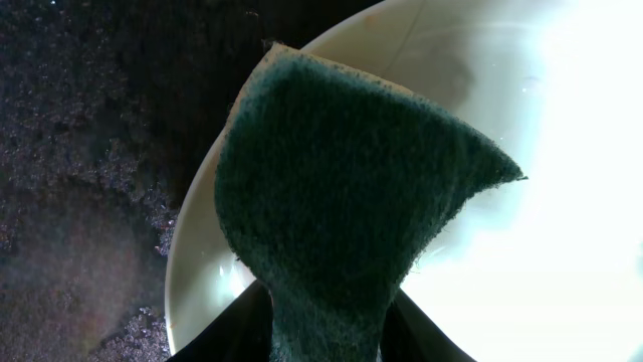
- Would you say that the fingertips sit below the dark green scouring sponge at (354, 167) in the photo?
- yes
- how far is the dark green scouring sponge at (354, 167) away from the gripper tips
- approx. 0.046 metres
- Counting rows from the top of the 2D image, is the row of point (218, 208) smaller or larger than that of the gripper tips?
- smaller
